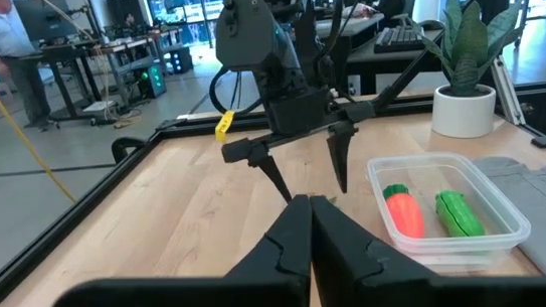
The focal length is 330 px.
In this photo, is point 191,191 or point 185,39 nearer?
point 191,191

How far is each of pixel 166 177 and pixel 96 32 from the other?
13.647ft

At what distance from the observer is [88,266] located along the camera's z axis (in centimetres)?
39.4

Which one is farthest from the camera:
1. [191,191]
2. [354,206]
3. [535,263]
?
[191,191]

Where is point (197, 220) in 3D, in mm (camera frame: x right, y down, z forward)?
(-103, 93, 450)

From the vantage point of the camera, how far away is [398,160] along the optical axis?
0.418m

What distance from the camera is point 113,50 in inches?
163.54

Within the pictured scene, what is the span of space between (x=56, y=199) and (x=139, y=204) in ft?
7.858

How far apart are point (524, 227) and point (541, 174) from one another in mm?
193

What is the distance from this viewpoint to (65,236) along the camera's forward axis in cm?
45.8

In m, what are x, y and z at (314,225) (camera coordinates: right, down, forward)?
(0.011, 0.019, 0.086)

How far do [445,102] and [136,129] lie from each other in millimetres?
3654

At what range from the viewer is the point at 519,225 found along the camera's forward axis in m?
0.273

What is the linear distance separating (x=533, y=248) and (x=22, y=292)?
1.771 feet

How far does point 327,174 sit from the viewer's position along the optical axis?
51.5cm

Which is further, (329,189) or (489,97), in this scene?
(489,97)

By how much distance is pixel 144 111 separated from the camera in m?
4.352

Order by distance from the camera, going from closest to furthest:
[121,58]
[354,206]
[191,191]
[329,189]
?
[354,206] → [329,189] → [191,191] → [121,58]

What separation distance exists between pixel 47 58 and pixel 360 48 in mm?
3922

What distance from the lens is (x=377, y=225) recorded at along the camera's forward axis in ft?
1.259

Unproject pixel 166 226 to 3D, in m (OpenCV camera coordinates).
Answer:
(-0.146, 0.100, 0.448)

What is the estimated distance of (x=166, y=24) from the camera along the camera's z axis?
15.712ft

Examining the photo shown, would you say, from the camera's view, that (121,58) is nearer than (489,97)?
No
